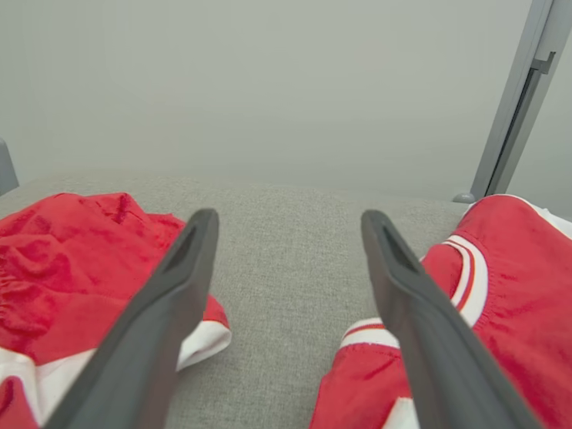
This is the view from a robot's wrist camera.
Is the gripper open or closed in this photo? The gripper is open.
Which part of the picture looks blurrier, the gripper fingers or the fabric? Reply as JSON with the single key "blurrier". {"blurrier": "gripper fingers"}
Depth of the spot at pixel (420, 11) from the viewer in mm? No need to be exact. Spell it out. Five hundred forty-nine millimetres.
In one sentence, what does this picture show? Two gripper fingers reach over a grey surface with red and white fabric items on the left and right, in front of a pale wall.
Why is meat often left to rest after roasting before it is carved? Resting helps the meat hold on to its juices when it is cut.
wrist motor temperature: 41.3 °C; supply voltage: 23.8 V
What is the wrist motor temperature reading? 41.3 °C
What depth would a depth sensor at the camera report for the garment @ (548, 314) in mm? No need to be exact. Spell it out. Two hundred four millimetres.
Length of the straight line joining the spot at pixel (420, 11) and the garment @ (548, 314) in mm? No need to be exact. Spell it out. Five hundred six millimetres.
